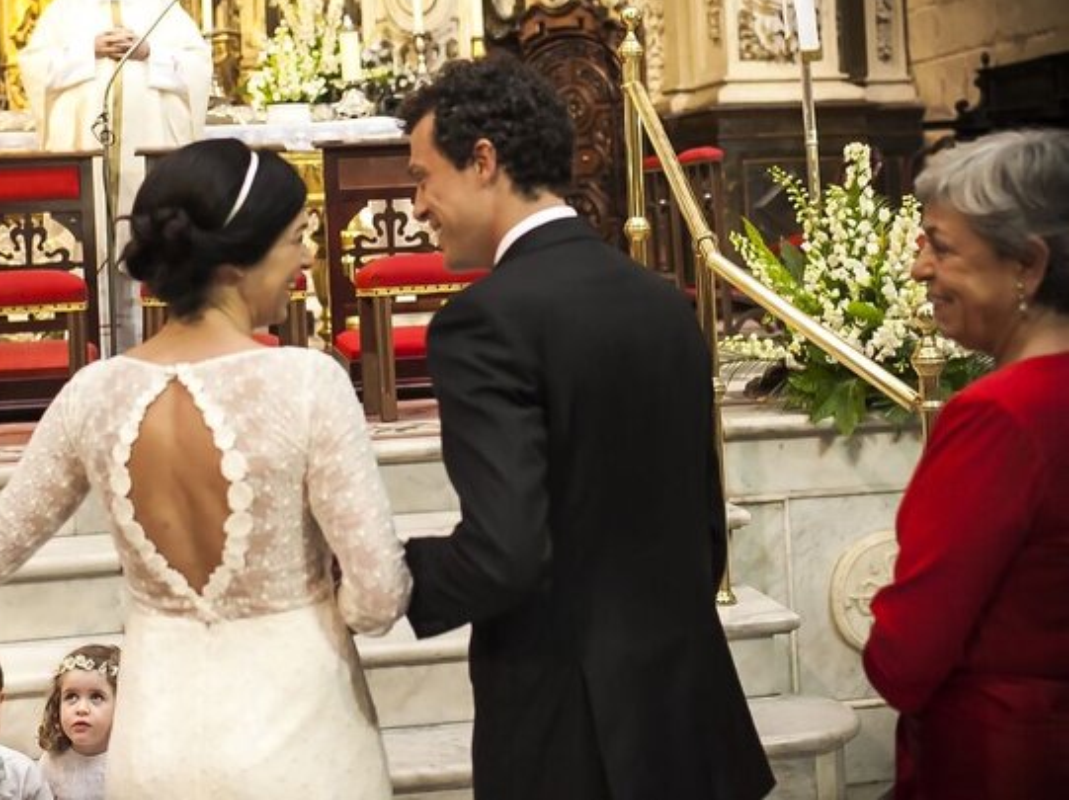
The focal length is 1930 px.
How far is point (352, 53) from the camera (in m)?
10.023
